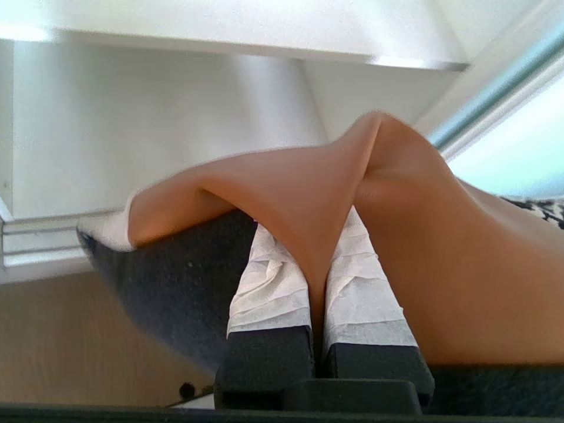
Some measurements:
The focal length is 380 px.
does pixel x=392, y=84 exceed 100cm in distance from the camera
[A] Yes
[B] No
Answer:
B
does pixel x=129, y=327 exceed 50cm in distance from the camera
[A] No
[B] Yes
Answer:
B
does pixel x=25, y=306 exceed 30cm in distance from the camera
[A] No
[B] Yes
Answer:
B
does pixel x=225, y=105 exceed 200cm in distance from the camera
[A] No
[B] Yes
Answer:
A
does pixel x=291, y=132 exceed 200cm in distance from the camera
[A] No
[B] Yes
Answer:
A
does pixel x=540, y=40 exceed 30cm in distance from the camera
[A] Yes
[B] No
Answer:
A
